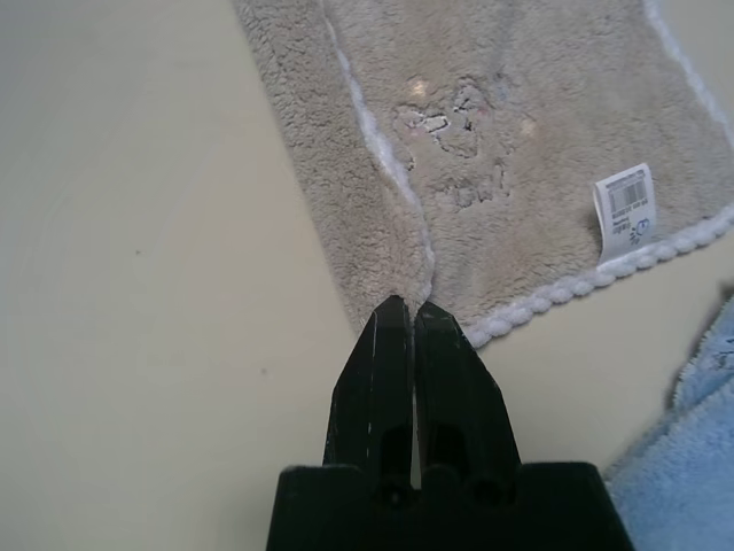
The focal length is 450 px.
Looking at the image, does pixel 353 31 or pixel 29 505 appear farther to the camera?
pixel 353 31

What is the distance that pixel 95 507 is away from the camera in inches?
5.00

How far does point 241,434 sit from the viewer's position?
5.43 inches

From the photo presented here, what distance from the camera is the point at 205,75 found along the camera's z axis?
168 millimetres

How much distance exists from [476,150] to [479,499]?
0.124 metres

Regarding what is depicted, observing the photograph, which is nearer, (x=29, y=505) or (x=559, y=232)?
(x=29, y=505)

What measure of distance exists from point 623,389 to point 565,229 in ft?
0.202

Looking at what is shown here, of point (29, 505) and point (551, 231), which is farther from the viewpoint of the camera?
point (551, 231)

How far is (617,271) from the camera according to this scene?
0.564ft

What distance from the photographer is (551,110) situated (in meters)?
0.169

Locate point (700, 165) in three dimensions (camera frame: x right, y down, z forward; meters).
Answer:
(0.144, -0.048, 0.189)

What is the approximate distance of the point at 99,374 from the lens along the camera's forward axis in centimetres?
13.6

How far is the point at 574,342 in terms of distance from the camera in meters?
0.163

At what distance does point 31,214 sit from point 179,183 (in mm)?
47

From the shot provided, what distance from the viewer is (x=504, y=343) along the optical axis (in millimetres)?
158

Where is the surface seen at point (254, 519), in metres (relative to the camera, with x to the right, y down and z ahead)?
(-0.032, 0.072, 0.132)

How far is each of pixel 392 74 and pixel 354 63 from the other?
0.56 inches

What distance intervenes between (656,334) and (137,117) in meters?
0.208

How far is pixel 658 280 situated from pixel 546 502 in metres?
0.151

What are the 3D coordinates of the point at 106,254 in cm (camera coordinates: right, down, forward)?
(-8.3, -0.8, 14.5)

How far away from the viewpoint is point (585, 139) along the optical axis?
0.550 feet
